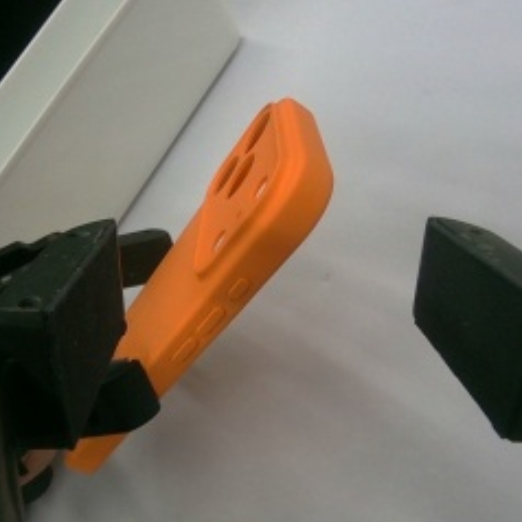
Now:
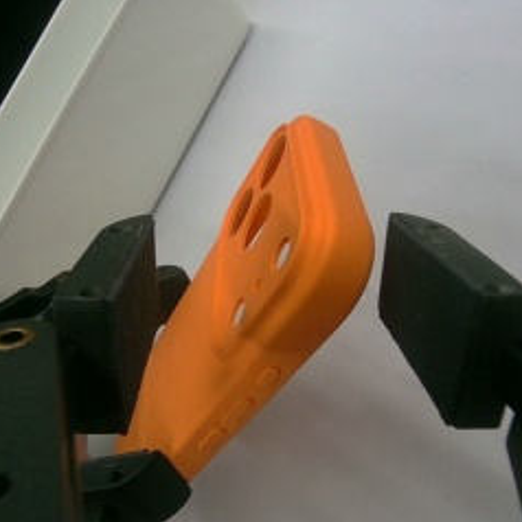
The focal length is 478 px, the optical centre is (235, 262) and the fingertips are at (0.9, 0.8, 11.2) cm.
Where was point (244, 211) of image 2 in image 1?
[229, 173]
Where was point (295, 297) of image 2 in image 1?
[266, 222]
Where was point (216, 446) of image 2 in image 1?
[188, 358]
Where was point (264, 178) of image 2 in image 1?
[248, 146]
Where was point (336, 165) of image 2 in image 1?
[310, 132]
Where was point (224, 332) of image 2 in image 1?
[205, 259]
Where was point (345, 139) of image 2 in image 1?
[319, 121]
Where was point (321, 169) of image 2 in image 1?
[294, 132]
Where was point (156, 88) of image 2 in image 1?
[150, 83]
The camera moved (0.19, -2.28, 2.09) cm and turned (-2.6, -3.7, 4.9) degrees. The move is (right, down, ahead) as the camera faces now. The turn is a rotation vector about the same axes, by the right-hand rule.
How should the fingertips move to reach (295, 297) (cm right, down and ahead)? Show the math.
Match in image 1: (266, 222)
Lens distortion: small
Corrected for the turn = (266, 222) rotated by (2.6, 3.7, -4.9) degrees = (293, 196)
Parallax in y = 196 - 297 = -101 px
Pixels from centre = 196 - 262 = -66 px
Depth = (focal length * move down - pixels from centre * move ahead) / parallax = (478 * (-2.28) - (-66) * 2.09) / (-101) = (-1089.84 - (-137.94)) / (-101) = -951.9 / (-101) = 9.4 cm
Right of the camera = (x - centre x) * depth / focal length = (295 - 235) * 9.4 / 478 = 1.2 cm
Down from the camera = (y - centre y) * depth / focal length = (297 - 262) * 9.4 / 478 = 0.7 cm
From the fingertips = (right, down, depth) - fingertips = (1.2, 0.7, 9.4) - (0.9, 0.8, 11.2) = (0.3, -0.1, -1.8) cm
Between the fingers? yes
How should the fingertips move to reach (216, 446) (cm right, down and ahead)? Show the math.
Match in image 1: (188, 358)
Lens distortion: small
Corrected for the turn = (188, 358) rotated by (2.6, 3.7, -4.9) degrees = (227, 338)
Parallax in y = 338 - 446 = -108 px
Pixels from centre = 338 - 262 = 76 px
Depth = (focal length * move down - pixels from centre * move ahead) / parallax = (478 * (-2.28) - 76 * 2.09) / (-108) = (-1089.84 - 158.84) / (-108) = -1248.68 / (-108) = 11.6 cm
Right of the camera = (x - centre x) * depth / focal length = (216 - 235) * 11.6 / 478 = -0.5 cm
Down from the camera = (y - centre y) * depth / focal length = (446 - 262) * 11.6 / 478 = 4.5 cm
From the fingertips = (right, down, depth) - fingertips = (-0.5, 4.5, 11.6) - (0.9, 0.8, 11.2) = (-1.4, 3.7, 0.4) cm
Between the fingers? no
